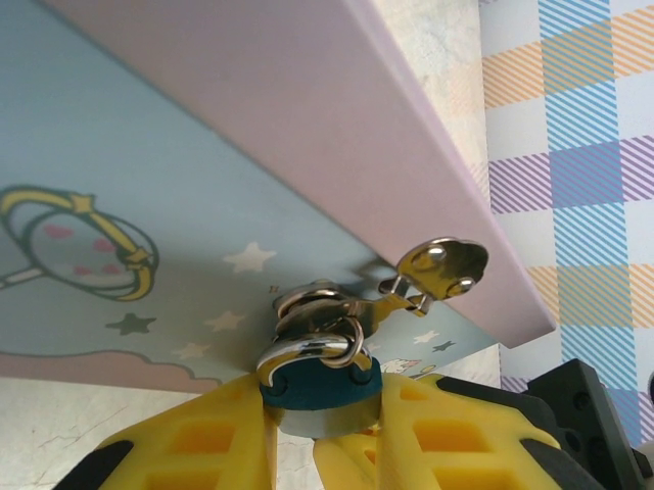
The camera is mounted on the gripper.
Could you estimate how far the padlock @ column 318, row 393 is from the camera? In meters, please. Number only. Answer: 0.076
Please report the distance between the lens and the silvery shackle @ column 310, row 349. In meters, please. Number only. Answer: 0.068
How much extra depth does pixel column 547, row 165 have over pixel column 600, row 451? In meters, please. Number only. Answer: 0.489
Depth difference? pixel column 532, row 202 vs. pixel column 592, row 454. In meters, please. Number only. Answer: 0.498
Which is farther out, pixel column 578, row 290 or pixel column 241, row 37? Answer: pixel column 578, row 290
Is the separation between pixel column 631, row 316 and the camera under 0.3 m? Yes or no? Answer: no
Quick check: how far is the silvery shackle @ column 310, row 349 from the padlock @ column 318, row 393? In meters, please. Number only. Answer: 0.013
